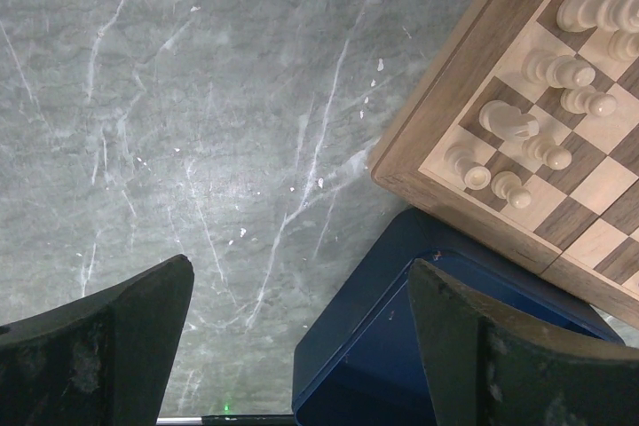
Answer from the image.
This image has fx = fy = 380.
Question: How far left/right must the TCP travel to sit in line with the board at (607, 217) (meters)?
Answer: Right: 0.195 m

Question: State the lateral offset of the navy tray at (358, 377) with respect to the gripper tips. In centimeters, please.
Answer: Right: 4.6 cm

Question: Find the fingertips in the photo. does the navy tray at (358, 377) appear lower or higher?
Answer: Lower

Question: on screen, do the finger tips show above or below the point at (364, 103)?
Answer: Below

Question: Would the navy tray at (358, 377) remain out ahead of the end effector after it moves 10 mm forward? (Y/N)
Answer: Y

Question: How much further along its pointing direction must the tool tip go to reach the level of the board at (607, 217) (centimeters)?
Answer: 7.5 cm

